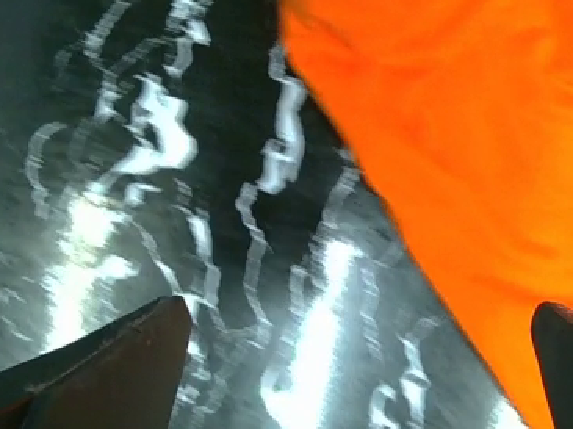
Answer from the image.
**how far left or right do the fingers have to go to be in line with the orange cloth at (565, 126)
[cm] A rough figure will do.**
right: 10

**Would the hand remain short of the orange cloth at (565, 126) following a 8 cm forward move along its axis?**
Yes.

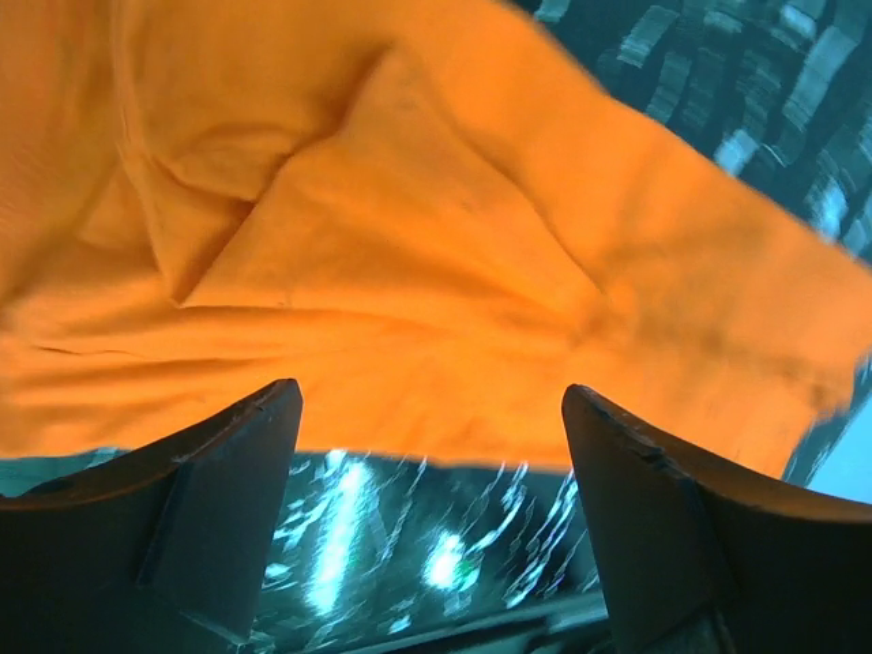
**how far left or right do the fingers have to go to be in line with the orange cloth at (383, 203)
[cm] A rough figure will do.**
left: 2

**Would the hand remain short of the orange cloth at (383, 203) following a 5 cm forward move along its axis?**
Yes.

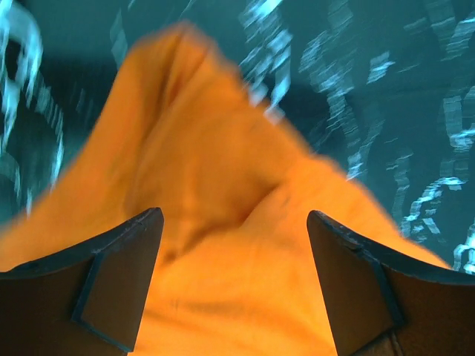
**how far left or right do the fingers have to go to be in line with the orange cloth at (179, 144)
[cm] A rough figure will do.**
left: 3

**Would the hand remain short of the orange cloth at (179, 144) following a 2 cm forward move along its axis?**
Yes.

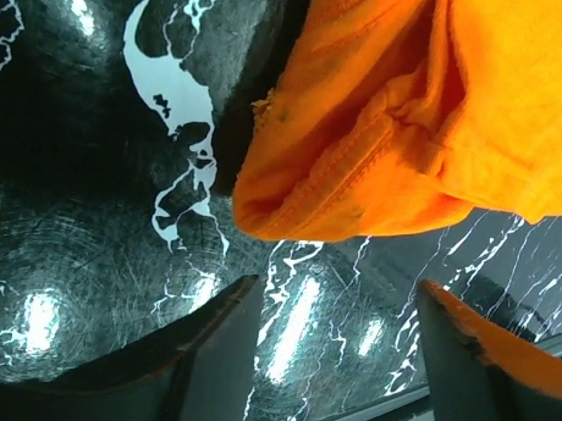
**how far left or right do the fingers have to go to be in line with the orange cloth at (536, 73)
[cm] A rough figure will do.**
right: 7

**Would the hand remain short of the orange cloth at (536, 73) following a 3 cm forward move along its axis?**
Yes.

